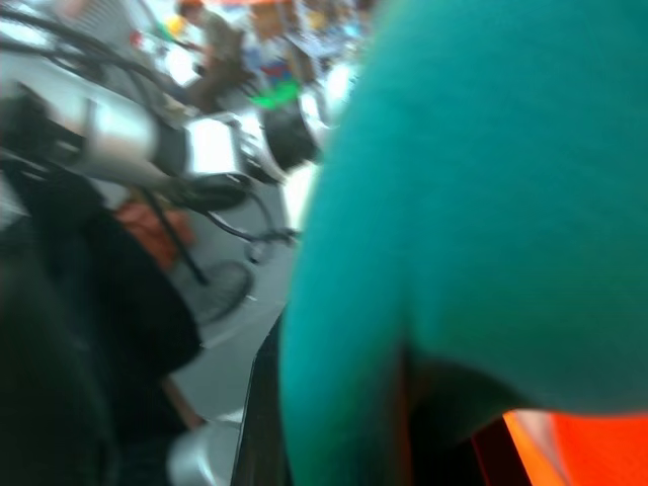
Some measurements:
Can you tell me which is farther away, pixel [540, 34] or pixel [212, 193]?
pixel [212, 193]
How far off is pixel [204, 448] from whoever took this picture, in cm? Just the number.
39.1
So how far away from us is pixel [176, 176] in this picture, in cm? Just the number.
33.7
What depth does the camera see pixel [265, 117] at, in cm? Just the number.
35.6
